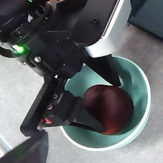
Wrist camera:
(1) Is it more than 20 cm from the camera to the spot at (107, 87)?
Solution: yes
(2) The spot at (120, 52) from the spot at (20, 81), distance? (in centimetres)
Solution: 17.2
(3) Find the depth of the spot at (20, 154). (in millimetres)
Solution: 102
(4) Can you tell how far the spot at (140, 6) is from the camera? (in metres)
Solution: 0.432
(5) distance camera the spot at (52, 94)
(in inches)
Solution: 10.8
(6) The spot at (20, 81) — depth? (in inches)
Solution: 18.7
